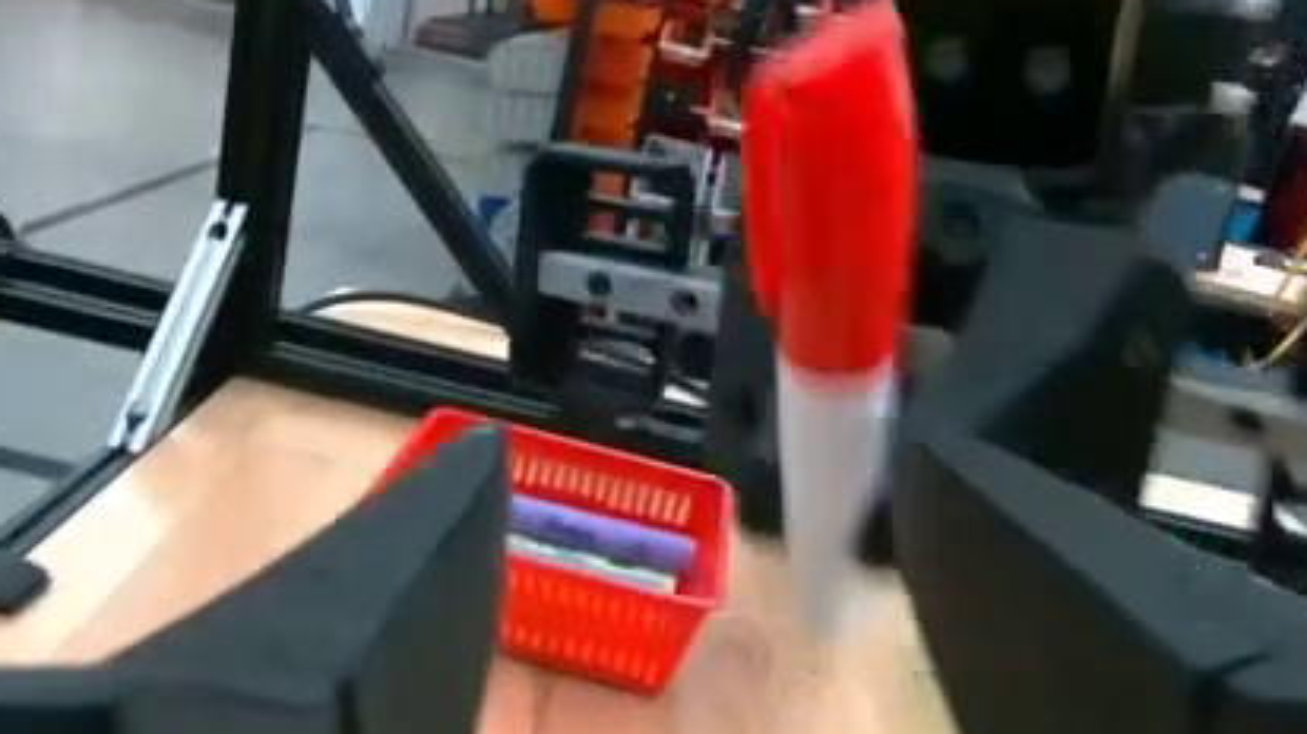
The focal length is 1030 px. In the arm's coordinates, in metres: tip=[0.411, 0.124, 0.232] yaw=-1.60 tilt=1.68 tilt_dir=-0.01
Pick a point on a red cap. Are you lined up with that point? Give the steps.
Red cap: pixel (837, 251)
Going straight down, the gripper lands at: (692, 456)
Offset right in the image ≈ 0.012 m
Offset up in the image ≈ 0.003 m
Image right, in the arm's axes = (cos(yaw), sin(yaw)) = (cos(-1.60), sin(-1.60)) = (-0.029, -1.000)
Image up, in the arm's axes = (-sin(yaw), cos(yaw)) = (1.000, -0.029)
Move = offset right × image right + offset up × image up = 0.012 × (-0.029, -1.000) + 0.003 × (1.000, -0.029) = (0.003, -0.012) m
New position = tip + move = (0.411, 0.124) + (0.003, -0.012) = (0.414, 0.112) m
Distance to move = √(0.003² + (-0.012)²) = 0.012 m
Lined up (within 0.02 m)? 0.012 < 0.02, so yes
